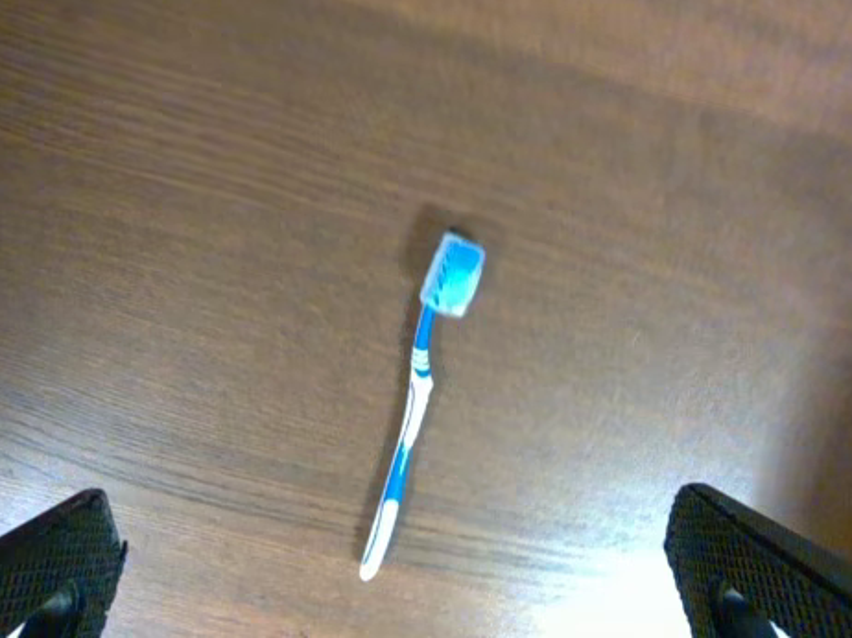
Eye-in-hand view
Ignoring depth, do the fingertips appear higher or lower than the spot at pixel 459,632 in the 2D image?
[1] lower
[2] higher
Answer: 2
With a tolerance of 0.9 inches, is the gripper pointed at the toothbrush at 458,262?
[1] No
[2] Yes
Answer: 1
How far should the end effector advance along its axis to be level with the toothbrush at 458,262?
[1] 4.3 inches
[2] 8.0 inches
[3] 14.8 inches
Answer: 2
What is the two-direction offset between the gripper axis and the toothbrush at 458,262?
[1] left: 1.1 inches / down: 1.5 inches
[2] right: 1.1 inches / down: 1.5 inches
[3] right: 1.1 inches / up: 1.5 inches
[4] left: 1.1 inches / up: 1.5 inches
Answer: 2
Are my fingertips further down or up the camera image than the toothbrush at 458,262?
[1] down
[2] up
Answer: 1
